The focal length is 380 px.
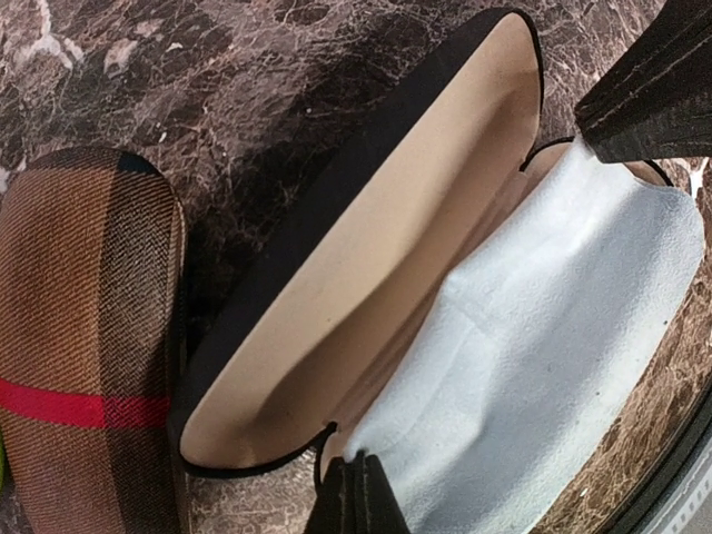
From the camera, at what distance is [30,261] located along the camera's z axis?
76 mm

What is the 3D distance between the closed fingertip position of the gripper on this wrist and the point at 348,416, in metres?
0.03

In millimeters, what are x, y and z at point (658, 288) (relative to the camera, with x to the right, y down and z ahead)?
(86, 6, 81)

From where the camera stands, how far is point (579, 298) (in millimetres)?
93

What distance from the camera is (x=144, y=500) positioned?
8.8cm

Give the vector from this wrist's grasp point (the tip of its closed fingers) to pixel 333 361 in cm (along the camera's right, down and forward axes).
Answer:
(-0.6, -2.7, 1.7)

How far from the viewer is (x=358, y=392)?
0.388 ft

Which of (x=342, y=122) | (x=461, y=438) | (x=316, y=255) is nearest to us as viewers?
(x=316, y=255)

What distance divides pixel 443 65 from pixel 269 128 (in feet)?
0.21

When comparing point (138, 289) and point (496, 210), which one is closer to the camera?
point (138, 289)

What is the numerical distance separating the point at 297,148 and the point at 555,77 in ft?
0.38

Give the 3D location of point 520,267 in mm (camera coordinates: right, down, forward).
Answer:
(48, 0, 99)

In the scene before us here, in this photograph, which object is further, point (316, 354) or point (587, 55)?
point (587, 55)

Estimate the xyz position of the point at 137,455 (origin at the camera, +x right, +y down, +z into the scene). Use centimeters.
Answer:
(-5.8, 5.2, 8.7)

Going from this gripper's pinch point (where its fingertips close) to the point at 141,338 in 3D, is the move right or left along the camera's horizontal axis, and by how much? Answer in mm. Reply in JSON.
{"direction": "left", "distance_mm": 56}

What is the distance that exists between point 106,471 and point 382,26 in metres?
0.17

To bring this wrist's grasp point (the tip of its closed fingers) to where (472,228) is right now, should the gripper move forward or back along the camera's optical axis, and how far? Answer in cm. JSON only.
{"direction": "forward", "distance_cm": 3.0}

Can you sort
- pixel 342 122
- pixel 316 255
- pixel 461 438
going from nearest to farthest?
pixel 316 255, pixel 461 438, pixel 342 122

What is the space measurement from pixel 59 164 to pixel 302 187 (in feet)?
0.25

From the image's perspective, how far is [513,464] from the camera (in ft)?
0.28

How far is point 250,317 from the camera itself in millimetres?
73

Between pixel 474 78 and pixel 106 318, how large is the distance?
110mm

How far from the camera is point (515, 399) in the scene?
94 millimetres

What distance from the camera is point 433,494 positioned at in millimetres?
91

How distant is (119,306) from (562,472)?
12.4 cm

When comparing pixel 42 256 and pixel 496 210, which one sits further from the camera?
pixel 496 210

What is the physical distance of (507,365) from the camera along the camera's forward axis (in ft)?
0.32
